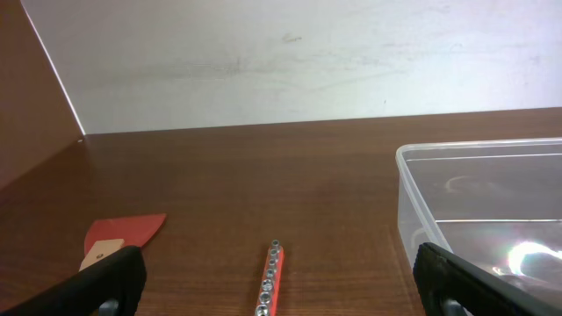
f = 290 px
Distance from the end of the fingers to the red socket rail seen at (270, 281), please. Give it in mm. Answer in JSON.
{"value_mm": 184}

